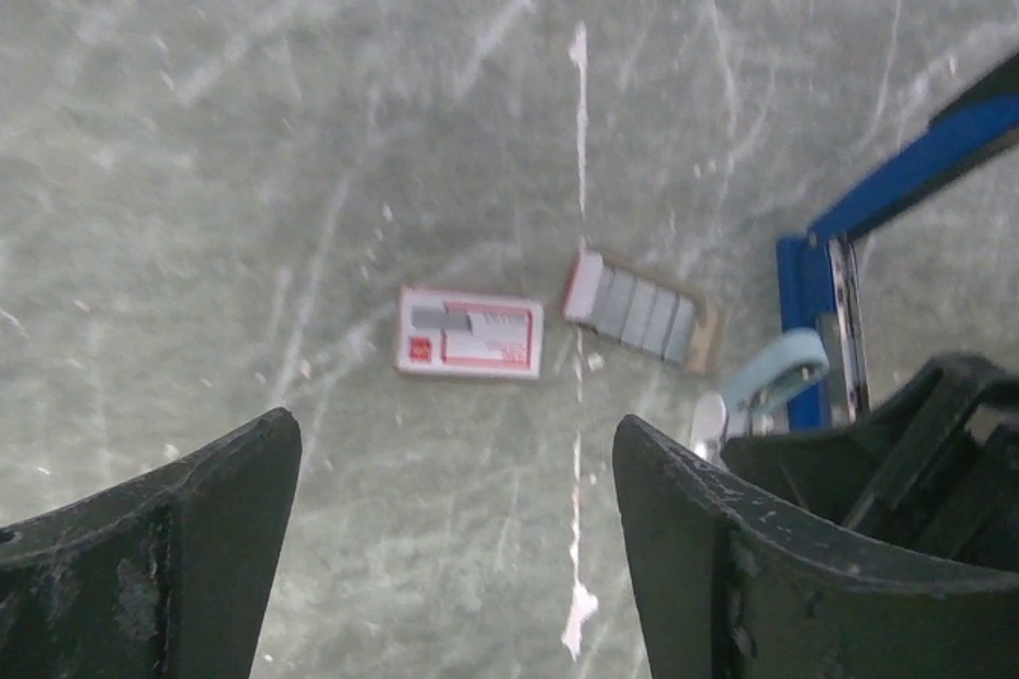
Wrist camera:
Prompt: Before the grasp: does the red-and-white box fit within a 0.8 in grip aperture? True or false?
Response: false

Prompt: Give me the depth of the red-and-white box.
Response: 12.0 in

